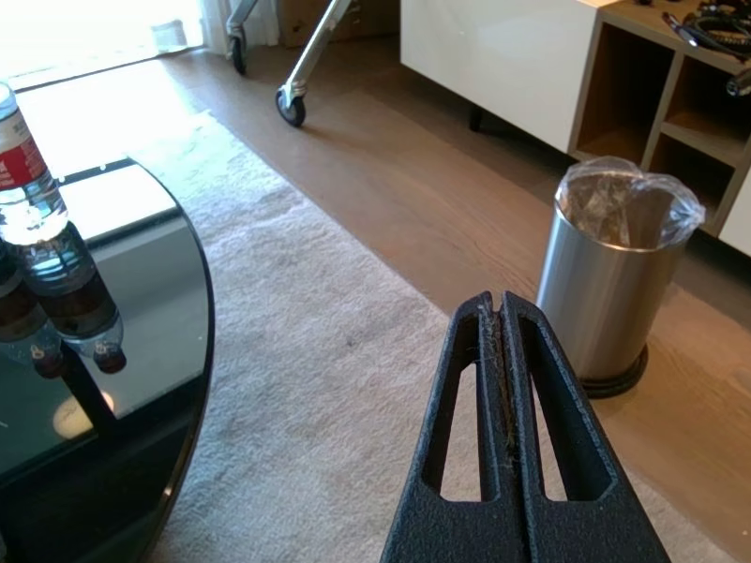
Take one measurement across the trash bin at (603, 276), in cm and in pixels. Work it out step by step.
Actual span ≈ 18.0 cm
Edge pixels: (546, 253), (661, 299)
Apparent span = √((661 − 546)² + (299 − 253)²) = 124 px
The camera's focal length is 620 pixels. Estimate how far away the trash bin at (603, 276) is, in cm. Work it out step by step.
Distance = focal length × actual span ÷ apparent span = 620 × 18.0 ÷ 124 = 90.0 cm
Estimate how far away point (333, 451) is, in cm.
93.2
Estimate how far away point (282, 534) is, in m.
0.841
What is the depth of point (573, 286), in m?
0.900
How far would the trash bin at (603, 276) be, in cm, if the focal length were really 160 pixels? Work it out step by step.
Distance = focal length × actual span ÷ apparent span = 160 × 18.0 ÷ 124 = 23.2 cm
